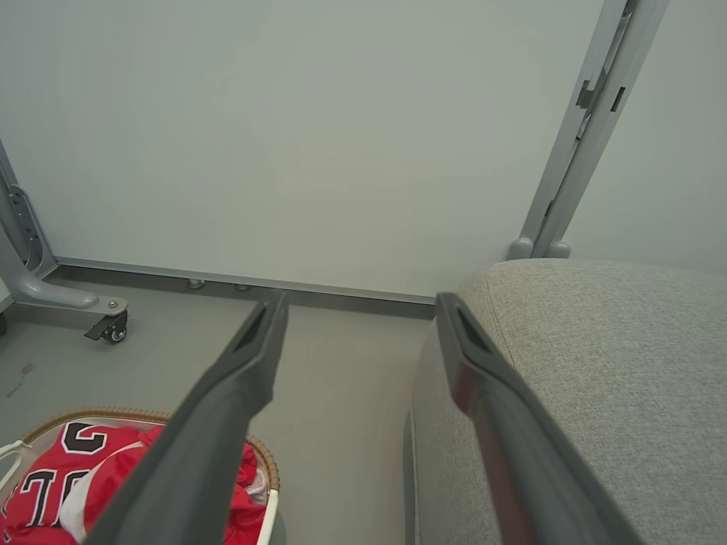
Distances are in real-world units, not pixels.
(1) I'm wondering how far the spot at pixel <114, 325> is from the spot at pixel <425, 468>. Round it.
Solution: 0.61 m
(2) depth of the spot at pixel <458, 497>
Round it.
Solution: 0.28 m
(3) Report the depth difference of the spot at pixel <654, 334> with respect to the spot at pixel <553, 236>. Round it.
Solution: -0.38 m
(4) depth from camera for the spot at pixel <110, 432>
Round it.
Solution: 0.39 m
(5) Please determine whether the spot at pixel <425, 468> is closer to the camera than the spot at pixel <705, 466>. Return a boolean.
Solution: false
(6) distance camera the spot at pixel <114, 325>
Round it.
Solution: 0.66 m
